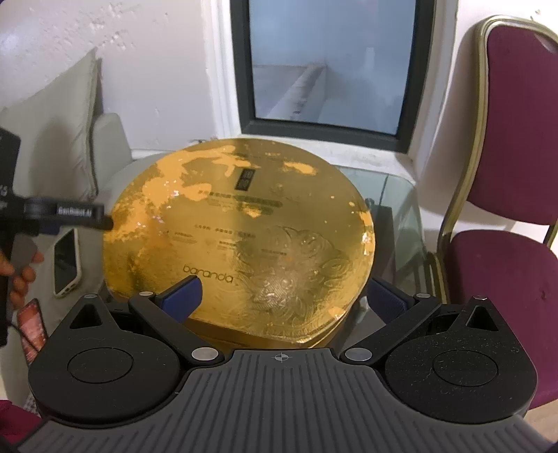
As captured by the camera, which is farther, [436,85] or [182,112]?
[182,112]

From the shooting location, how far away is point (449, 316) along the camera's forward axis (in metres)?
0.07

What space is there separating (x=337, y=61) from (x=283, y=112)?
0.677 feet

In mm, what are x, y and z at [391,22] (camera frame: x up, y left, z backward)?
(447, -236, -414)

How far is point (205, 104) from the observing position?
594mm

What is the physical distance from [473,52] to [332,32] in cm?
31.9

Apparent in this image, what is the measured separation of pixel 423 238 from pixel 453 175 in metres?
0.17

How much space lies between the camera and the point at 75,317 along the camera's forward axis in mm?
63

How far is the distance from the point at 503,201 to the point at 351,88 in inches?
17.61

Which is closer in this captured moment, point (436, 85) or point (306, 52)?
point (436, 85)

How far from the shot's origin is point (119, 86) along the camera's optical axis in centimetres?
57.4

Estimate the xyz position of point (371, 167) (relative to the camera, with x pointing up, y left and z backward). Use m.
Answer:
(0.144, -0.219, -0.627)

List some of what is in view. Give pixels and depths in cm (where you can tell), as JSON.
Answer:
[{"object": "window", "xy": [324, 70]}, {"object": "maroon chair", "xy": [506, 174], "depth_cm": 38.5}, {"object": "glass worktop", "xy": [391, 195]}]

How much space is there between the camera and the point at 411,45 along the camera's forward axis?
43.2 centimetres

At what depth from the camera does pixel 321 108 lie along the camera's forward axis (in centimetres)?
63.1

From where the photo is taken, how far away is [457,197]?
1.460 ft

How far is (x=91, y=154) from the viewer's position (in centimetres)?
51.0
